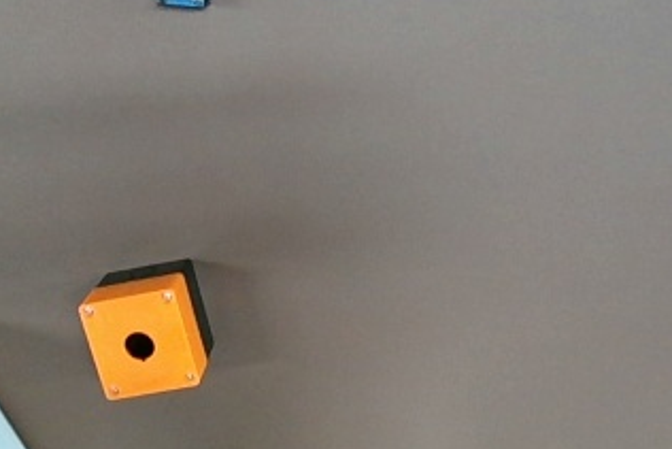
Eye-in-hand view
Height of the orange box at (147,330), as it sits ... 62 millimeters
